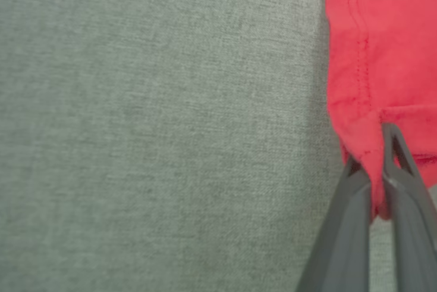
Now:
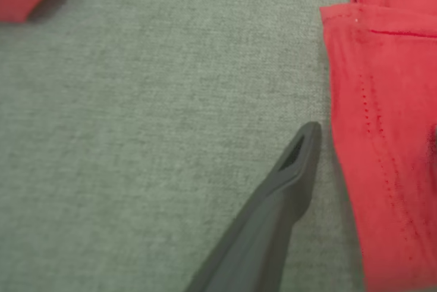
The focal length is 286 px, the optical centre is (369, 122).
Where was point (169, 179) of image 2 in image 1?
out of view
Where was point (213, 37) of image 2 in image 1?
out of view
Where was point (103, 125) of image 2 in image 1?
out of view
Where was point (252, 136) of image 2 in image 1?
out of view
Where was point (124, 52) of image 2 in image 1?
out of view
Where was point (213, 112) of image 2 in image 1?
out of view
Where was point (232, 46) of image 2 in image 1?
out of view
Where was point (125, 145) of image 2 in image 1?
out of view
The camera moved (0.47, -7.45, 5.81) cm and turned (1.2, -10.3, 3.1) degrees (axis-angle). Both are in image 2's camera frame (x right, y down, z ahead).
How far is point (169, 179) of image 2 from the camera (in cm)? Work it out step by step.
In image 1: out of view, so can't triangulate
Depth by eye: about 8.8 cm
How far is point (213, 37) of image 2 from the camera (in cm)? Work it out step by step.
In image 1: out of view, so can't triangulate
Depth by eye: about 11.4 cm
